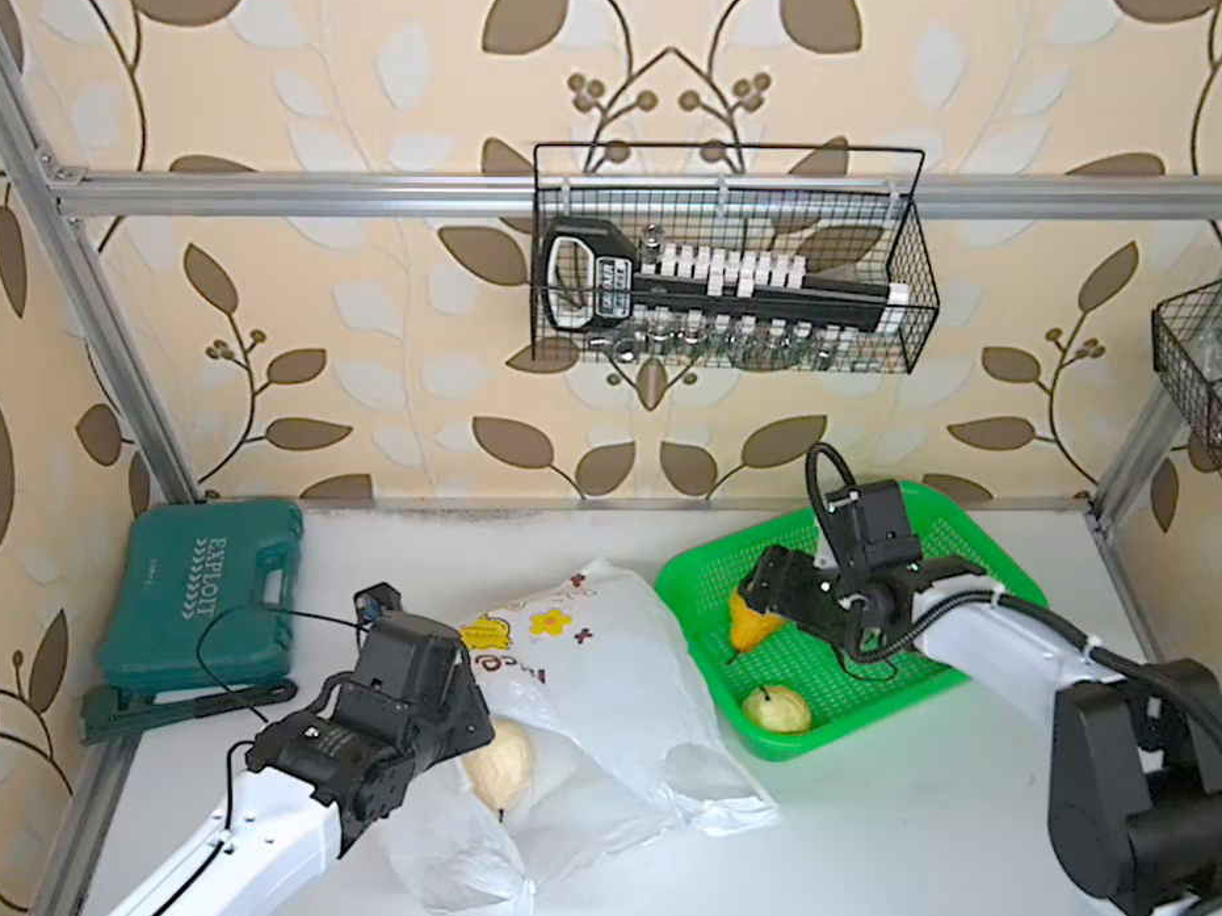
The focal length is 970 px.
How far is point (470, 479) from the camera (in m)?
1.25
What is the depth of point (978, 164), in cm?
93.0
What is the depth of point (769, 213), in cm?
94.2
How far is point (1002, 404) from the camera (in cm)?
114.8
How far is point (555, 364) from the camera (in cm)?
114.3
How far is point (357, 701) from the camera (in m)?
0.63
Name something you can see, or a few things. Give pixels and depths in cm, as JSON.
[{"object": "green plastic tool case", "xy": [204, 599], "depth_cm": 108.2}]
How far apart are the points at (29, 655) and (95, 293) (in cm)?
38.6
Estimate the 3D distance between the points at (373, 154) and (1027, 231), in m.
0.66
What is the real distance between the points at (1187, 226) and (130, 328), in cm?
113.1
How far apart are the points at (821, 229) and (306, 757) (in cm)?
72.6
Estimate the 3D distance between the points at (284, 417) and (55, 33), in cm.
43.7
